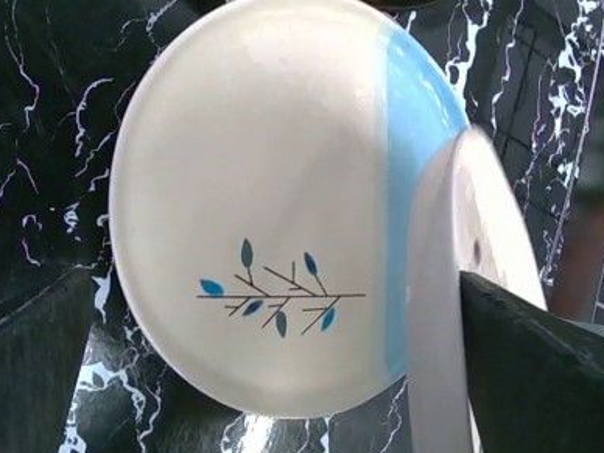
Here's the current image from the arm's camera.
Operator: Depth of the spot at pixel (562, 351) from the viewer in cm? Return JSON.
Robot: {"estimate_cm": 9.5}
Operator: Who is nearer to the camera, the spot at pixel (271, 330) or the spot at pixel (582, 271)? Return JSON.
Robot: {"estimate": "spot at pixel (271, 330)"}
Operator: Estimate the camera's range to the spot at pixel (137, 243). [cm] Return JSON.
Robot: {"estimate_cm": 25.5}
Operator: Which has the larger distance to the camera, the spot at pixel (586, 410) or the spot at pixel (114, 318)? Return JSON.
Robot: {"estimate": "spot at pixel (114, 318)"}
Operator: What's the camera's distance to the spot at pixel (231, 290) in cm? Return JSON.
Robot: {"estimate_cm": 28.1}
